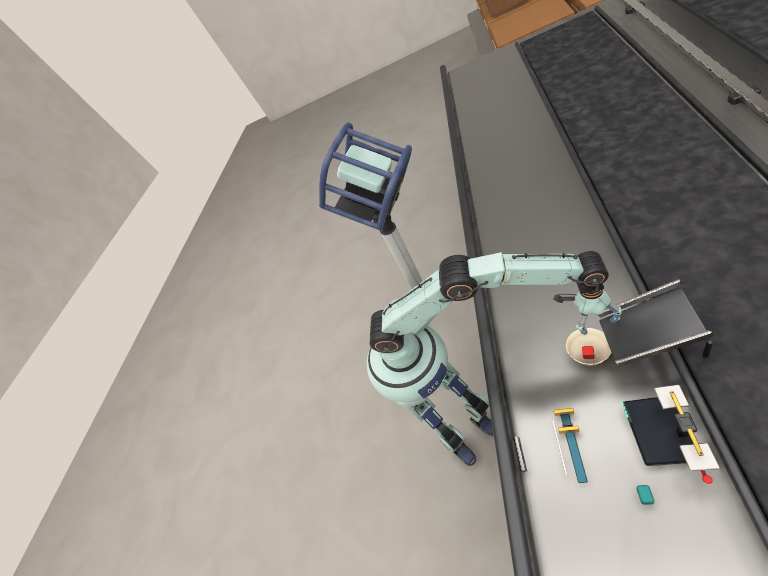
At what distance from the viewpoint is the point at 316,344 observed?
10.109 feet

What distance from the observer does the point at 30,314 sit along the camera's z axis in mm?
5388

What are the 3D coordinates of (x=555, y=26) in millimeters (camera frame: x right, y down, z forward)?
(1232, -1878, 2763)

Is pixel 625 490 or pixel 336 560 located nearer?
pixel 625 490

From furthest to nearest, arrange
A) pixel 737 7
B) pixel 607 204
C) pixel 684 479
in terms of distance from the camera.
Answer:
pixel 737 7
pixel 607 204
pixel 684 479

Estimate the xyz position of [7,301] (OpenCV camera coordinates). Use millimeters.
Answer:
(-5077, 182, 5188)

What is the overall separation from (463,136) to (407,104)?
2.93 metres

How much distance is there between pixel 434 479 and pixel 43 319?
20.402 ft

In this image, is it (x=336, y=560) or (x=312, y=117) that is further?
(x=312, y=117)

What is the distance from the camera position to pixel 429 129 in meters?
4.35

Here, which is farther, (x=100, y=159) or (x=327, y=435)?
(x=100, y=159)

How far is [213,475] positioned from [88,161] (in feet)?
21.70

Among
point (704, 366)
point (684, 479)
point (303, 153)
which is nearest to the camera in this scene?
point (684, 479)

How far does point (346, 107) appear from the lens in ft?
19.01

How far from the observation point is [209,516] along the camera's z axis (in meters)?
2.55

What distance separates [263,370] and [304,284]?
2.887 feet

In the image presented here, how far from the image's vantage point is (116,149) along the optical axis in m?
7.26

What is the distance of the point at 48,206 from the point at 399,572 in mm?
7147

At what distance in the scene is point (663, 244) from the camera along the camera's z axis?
1.37 metres

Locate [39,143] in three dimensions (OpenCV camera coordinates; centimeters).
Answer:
(-541.4, -227.1, 604.6)

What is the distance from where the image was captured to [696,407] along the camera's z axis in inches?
40.95

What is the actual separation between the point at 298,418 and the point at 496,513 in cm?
144.1

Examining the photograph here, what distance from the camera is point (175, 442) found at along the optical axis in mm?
3096
